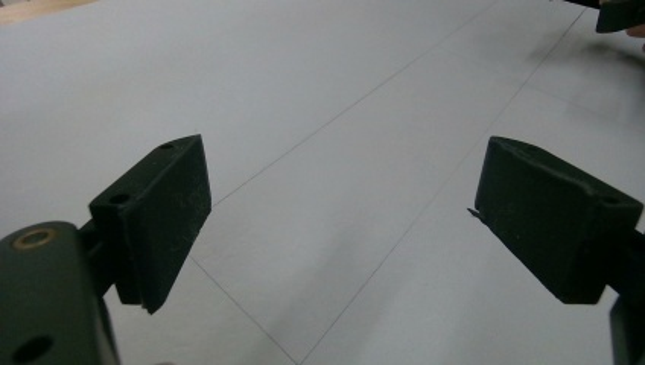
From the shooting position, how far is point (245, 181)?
19.9cm

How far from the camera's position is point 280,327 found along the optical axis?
0.476ft

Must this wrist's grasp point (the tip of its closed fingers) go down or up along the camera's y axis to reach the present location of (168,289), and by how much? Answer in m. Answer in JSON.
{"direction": "down", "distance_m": 0.030}

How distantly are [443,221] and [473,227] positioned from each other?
0.02 metres

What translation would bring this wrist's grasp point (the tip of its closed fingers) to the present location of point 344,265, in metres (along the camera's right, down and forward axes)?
(0.007, 0.047, 0.061)

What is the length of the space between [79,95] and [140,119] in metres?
0.06

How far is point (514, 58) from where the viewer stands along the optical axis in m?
0.34

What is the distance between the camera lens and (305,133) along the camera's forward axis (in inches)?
9.16

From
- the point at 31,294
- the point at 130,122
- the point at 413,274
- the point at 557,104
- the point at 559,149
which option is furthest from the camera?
the point at 557,104

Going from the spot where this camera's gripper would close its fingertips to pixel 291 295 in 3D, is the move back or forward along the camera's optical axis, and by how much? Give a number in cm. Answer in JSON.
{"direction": "forward", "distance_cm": 4.7}

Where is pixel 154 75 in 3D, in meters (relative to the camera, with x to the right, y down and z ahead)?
(-0.134, -0.086, 0.263)

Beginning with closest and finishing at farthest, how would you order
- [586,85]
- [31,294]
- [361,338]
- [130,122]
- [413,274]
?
[31,294]
[361,338]
[413,274]
[130,122]
[586,85]

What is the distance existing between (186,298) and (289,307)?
0.155 ft

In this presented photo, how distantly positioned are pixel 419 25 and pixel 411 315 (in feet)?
1.08

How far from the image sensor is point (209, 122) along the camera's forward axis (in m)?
0.23

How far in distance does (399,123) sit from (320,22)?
17.5 centimetres

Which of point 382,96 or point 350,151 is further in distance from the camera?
point 382,96

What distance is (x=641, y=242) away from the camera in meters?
0.07

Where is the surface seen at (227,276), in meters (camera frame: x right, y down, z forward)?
(-0.046, 0.045, 0.158)

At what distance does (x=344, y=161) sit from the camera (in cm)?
21.7

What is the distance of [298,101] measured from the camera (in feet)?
0.84

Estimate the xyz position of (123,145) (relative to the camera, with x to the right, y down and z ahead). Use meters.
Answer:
(-0.126, -0.024, 0.209)

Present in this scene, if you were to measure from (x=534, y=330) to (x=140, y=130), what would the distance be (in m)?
0.25

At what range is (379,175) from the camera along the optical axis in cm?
21.2

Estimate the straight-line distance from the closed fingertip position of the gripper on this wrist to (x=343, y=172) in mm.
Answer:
104

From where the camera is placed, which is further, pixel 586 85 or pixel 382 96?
pixel 586 85

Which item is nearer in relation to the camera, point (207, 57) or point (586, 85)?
point (207, 57)
